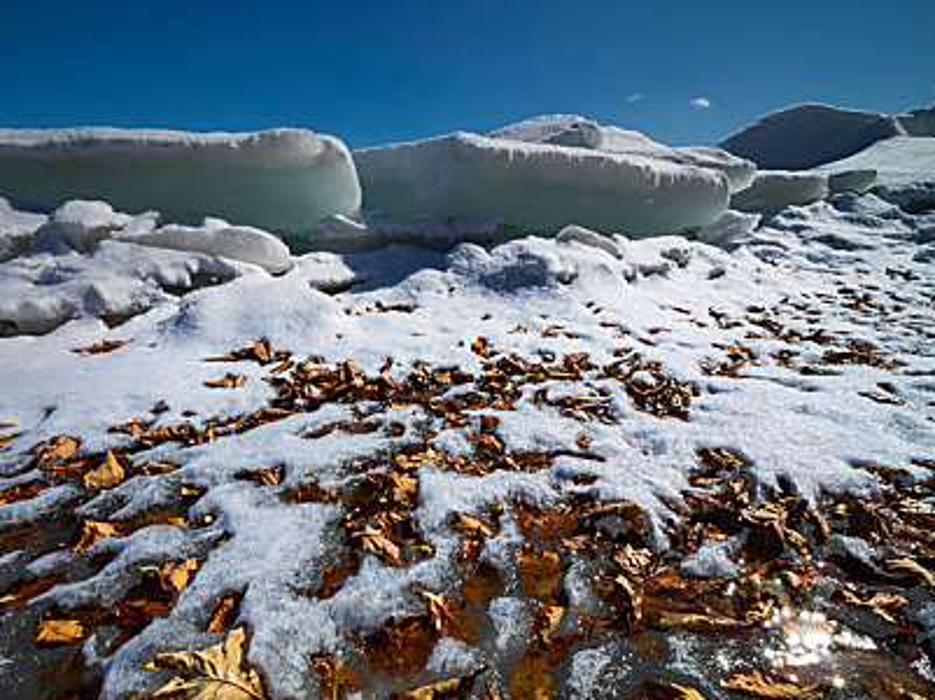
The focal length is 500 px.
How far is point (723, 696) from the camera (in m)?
0.525
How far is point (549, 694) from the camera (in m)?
0.532
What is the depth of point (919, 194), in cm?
298.3
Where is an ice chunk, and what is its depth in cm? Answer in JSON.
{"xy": [537, 185], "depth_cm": 203.4}
